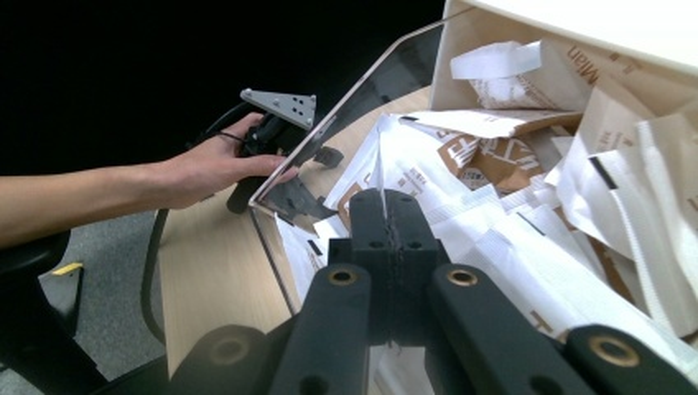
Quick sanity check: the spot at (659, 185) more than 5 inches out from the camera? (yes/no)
No.

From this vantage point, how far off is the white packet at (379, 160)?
Around 5.9 inches.

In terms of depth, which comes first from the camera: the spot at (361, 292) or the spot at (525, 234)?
The spot at (361, 292).

